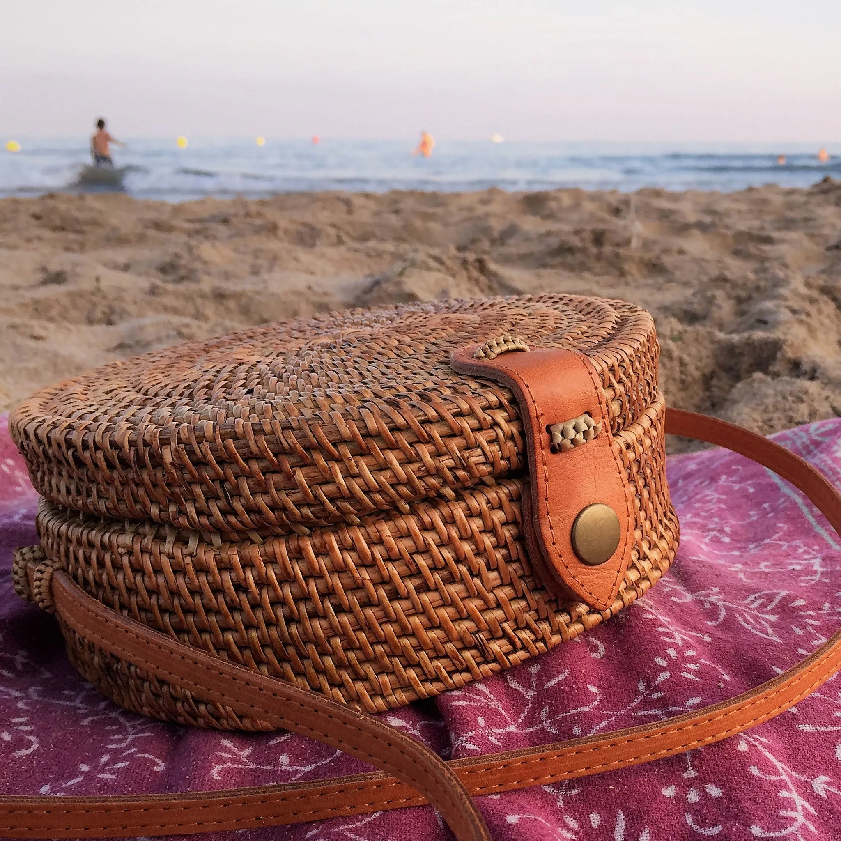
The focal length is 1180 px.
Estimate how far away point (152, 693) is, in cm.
35.2
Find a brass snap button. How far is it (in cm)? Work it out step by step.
Position in the image: (596, 534)
Endpoints: (589, 565), (601, 502)
Apparent size = √((601 - 589)² + (565 - 502)²) = 64 px
Real size ≈ 1.8 cm
Distance = focal length · real size / apparent size = 1180 · 1.8 / 64 = 33.2 cm
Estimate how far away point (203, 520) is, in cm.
32.6
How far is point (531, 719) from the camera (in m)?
0.344
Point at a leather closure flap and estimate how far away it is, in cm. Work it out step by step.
Position in the image: (568, 468)
Endpoints: (532, 350), (605, 607)
Apparent size = √((605 - 532)² + (607 - 350)²) = 267 px
Real size ≈ 7.5 cm
Distance = focal length · real size / apparent size = 1180 · 7.5 / 267 = 33.1 cm
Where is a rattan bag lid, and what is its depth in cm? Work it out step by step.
Position in the image: (318, 416)
Endpoints: (30, 467), (656, 351)
Apparent size = √((656 - 30)² + (467 - 351)²) = 637 px
Real size ≈ 18.2 cm
Distance = focal length · real size / apparent size = 1180 · 18.2 / 637 = 33.7 cm
